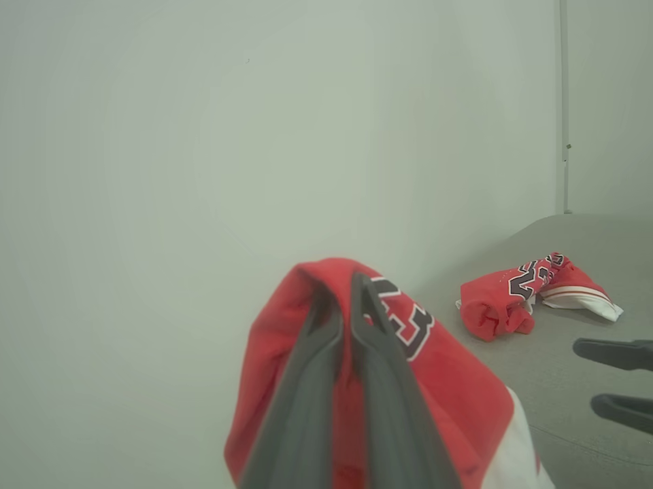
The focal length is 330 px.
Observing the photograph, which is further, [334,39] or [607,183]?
[607,183]

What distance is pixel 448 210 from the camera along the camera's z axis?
103.5cm

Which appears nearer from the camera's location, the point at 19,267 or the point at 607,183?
the point at 19,267

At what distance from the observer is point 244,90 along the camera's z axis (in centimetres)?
61.1

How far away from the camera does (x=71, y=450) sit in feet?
1.648

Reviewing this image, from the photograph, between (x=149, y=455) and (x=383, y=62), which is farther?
(x=383, y=62)

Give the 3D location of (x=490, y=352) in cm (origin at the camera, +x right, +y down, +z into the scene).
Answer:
(26.1, 17.2, 49.6)

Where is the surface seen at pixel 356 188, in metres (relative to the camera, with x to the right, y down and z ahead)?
(0.074, -0.133, 0.791)

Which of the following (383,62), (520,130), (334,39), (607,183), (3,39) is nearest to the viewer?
(3,39)

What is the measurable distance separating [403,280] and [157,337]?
25.13 inches

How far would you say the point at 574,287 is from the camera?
50.1 cm

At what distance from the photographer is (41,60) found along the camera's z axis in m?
0.443

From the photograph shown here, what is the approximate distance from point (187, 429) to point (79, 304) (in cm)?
30.0

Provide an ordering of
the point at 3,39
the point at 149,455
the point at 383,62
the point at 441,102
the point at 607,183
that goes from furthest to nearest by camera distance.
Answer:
the point at 607,183, the point at 441,102, the point at 383,62, the point at 149,455, the point at 3,39

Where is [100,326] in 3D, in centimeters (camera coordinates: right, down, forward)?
(-34.2, 12.5, 51.4)

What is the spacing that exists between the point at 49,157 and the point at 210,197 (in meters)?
0.220

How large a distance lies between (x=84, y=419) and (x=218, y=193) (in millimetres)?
416

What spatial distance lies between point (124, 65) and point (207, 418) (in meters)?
0.614

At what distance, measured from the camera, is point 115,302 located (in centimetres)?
52.4

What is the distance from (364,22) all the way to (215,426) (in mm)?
913

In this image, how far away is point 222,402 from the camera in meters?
0.649

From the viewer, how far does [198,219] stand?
1.927ft

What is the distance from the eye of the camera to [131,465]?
55.7cm
